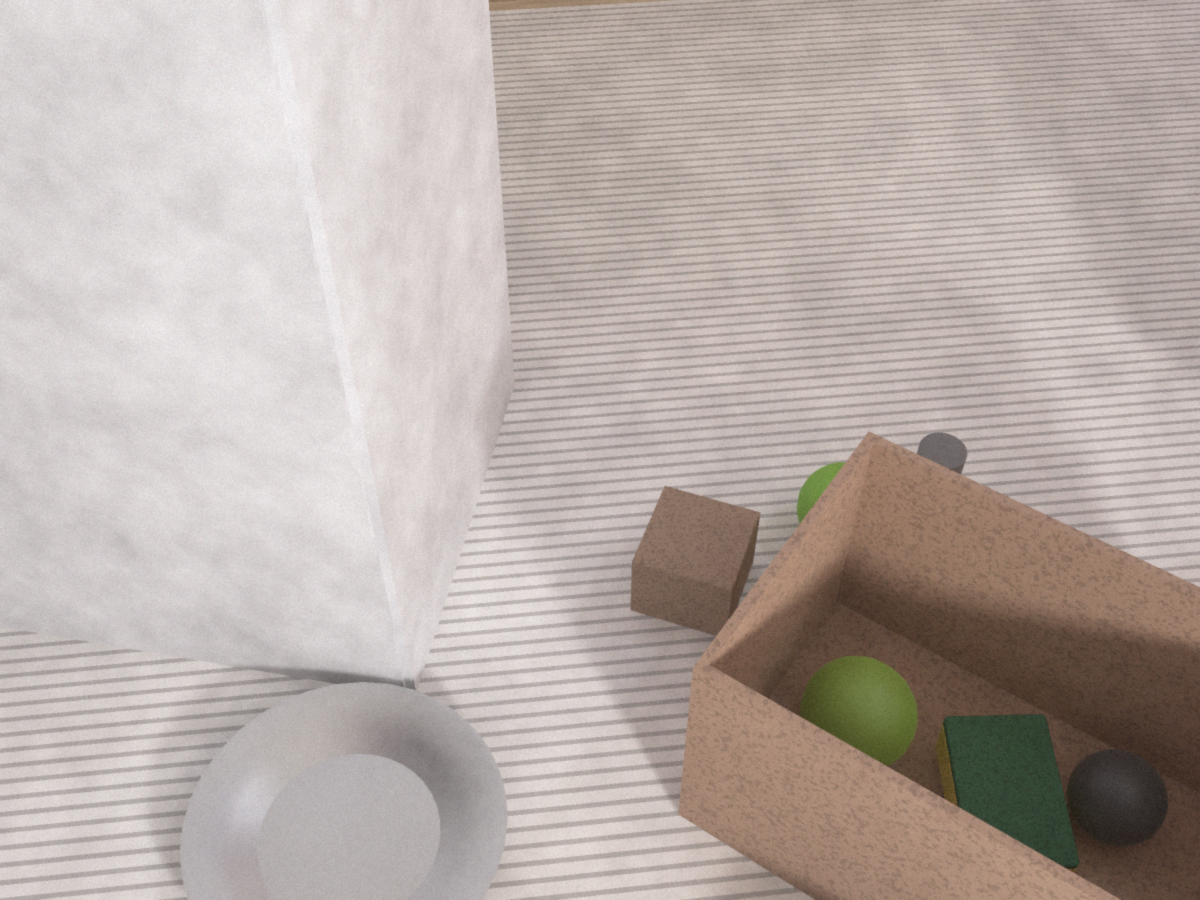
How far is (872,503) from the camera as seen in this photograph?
836mm

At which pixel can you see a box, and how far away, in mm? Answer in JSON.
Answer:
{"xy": [693, 560], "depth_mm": 881}

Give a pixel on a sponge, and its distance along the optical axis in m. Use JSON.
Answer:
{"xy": [1008, 780], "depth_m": 0.788}

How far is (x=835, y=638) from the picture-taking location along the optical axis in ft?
2.973

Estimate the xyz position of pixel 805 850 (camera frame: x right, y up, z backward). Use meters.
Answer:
(0.116, -0.226, -0.757)

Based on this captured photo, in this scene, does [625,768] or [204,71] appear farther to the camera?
[625,768]

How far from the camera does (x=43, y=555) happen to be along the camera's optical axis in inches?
32.80

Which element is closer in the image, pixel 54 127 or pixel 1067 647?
pixel 54 127

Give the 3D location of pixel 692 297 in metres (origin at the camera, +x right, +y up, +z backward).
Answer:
(0.078, 0.129, -1.132)

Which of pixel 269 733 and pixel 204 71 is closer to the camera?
pixel 204 71

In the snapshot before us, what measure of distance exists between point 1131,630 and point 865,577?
0.175m

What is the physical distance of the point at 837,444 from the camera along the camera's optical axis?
102.4cm

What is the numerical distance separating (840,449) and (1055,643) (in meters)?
0.252

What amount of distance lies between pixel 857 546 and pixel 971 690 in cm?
12.2

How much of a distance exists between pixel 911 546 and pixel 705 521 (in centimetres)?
13.9

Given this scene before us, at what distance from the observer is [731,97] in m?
1.321

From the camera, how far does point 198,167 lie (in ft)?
1.863

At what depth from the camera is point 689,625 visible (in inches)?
35.90

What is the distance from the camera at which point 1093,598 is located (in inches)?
30.55
